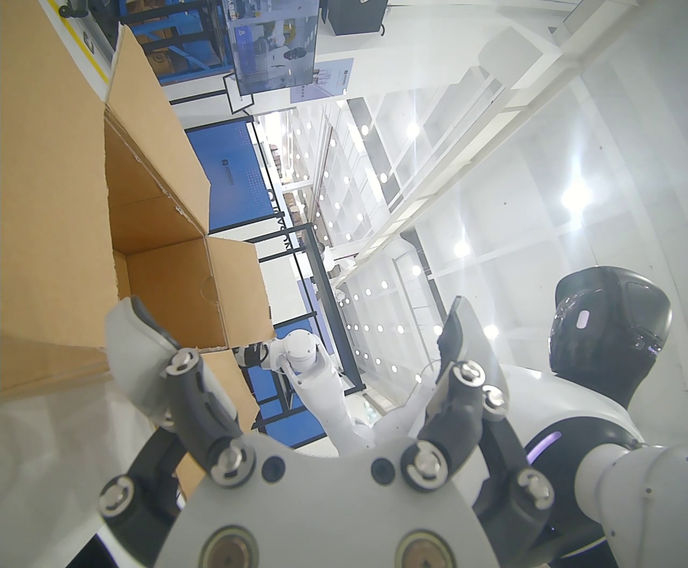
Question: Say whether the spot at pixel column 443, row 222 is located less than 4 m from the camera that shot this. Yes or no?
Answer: no

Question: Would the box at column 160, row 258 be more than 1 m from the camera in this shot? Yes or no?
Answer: no

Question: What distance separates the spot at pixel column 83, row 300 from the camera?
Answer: around 0.14 m

